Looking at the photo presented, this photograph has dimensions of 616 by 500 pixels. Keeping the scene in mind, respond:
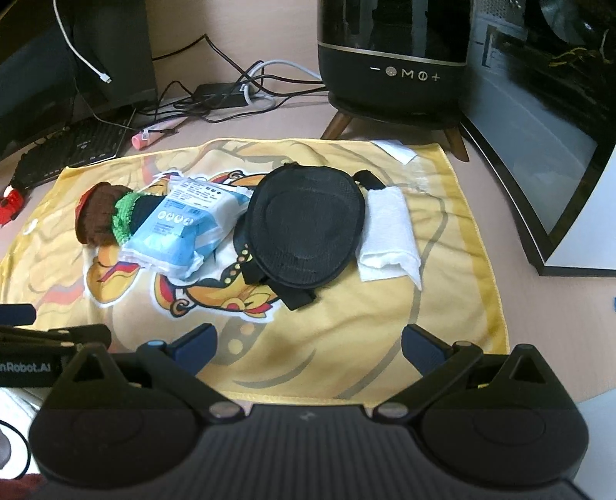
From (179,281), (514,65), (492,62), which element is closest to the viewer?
(179,281)

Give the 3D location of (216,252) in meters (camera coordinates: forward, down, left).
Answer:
(0.266, -0.006, 0.087)

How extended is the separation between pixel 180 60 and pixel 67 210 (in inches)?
14.81

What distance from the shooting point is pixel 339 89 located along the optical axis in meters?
0.30

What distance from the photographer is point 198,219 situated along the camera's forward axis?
234 mm

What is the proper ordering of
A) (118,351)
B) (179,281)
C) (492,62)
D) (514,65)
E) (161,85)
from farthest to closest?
(161,85) > (492,62) > (514,65) > (179,281) > (118,351)

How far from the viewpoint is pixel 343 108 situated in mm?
328

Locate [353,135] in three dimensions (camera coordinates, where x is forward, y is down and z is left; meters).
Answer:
(0.391, -0.182, -0.066)

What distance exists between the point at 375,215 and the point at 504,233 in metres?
0.16

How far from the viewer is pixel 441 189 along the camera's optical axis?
0.31 metres

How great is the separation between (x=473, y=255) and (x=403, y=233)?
0.08 meters

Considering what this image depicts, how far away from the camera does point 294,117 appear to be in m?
0.45

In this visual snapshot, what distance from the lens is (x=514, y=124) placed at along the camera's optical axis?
0.831ft

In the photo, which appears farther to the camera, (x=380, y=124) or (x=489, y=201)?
(x=380, y=124)

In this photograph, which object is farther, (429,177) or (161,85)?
(161,85)

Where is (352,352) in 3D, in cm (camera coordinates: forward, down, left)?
(20.0, 6.7, -3.3)

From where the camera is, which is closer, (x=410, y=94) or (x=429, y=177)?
(x=410, y=94)

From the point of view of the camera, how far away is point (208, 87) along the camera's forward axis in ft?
1.60

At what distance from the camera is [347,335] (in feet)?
0.68

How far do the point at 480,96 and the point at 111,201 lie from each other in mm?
517

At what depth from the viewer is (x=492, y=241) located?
261mm

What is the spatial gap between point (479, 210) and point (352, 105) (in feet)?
0.65

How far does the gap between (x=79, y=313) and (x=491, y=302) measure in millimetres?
401
